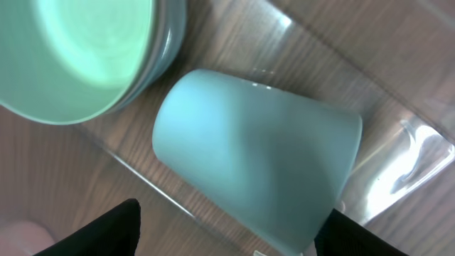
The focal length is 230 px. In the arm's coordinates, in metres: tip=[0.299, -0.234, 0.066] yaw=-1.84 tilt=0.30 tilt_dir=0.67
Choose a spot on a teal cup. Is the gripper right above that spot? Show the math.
Teal cup: at (257, 156)
Spot straight below the gripper: (228, 204)
Error right in the picture ≈ 0.011 m
Error up in the picture ≈ 0.023 m
Picture right, in the arm's axes = (cos(yaw), sin(yaw)) = (cos(-1.84), sin(-1.84)) = (-0.266, -0.964)
Picture up, in the arm's axes = (-sin(yaw), cos(yaw)) = (0.964, -0.266)
Move = error right × picture right + error up × picture up = 0.011 × (-0.266, -0.964) + 0.023 × (0.964, -0.266) = (0.019, -0.017) m
Goal = tip + move = (0.299, -0.234) + (0.019, -0.017) = (0.318, -0.251) m
Length of the move = √(0.019² + (-0.017)²) = 0.025 m
Lined up (within 0.02 m)? 0.025 ≥ 0.02, so no
